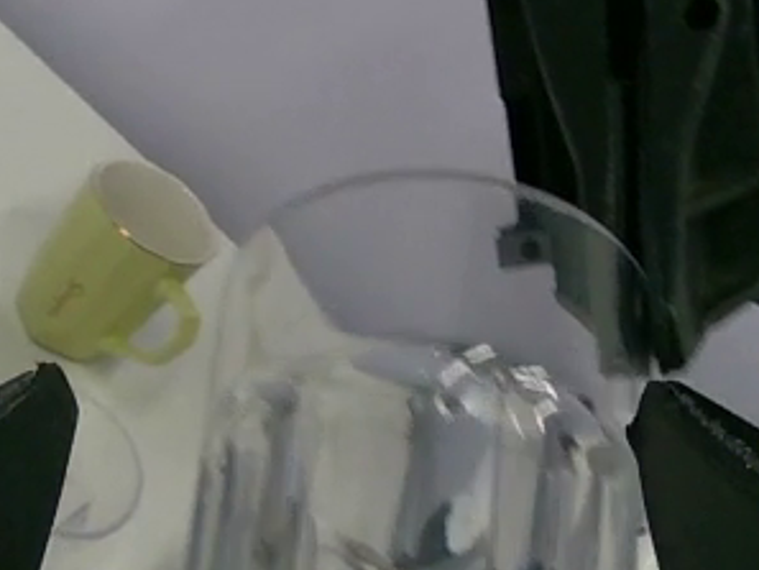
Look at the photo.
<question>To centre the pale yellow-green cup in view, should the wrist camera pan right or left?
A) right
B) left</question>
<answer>B)</answer>
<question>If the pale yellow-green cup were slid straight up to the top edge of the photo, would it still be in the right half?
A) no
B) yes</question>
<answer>A)</answer>
